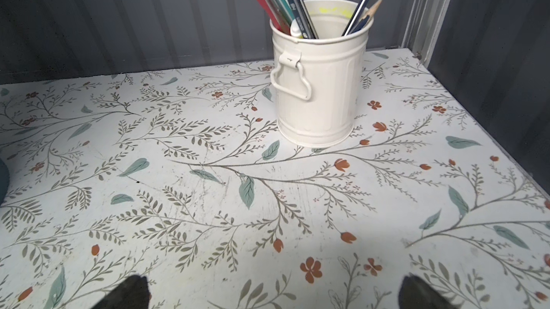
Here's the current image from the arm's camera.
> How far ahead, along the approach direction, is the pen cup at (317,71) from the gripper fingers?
Around 16.2 centimetres to go.
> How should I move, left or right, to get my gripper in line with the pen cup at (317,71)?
Should be right.
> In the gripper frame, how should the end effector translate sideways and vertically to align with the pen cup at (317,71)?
Shift 3.9 centimetres to the right and 3.9 centimetres up.
